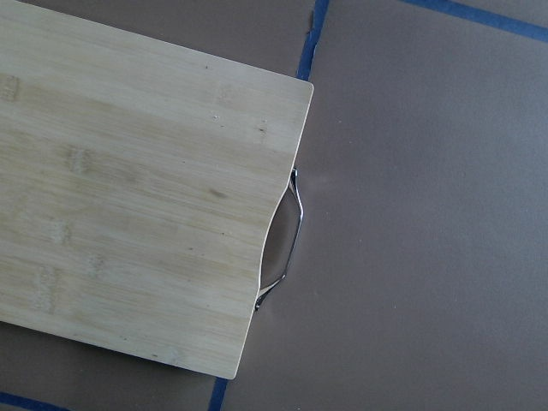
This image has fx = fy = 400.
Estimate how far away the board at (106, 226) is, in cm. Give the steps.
Physical size ~ 24.1 cm
Endpoints: (76, 339), (158, 40)
Size in pixels = sqrt((158 - 76)**2 + (339 - 40)**2) = 310 px
Depth = focal length * physical size / size in pixels = 400 * 24.1 / 310 = 31.1 cm
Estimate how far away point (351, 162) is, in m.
0.32
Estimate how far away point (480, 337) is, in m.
0.33
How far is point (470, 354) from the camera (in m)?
0.33
